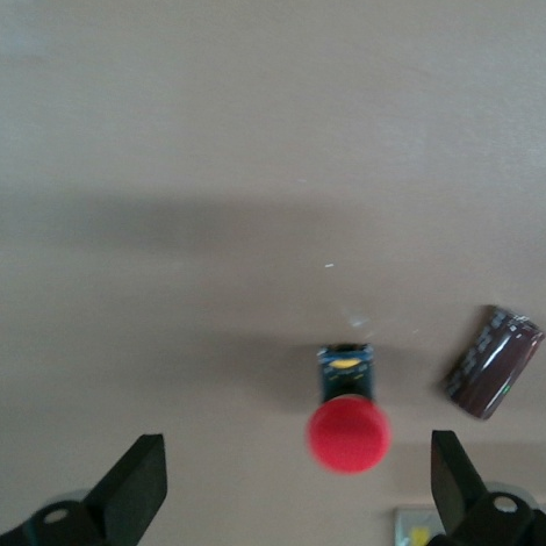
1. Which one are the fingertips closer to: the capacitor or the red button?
The red button
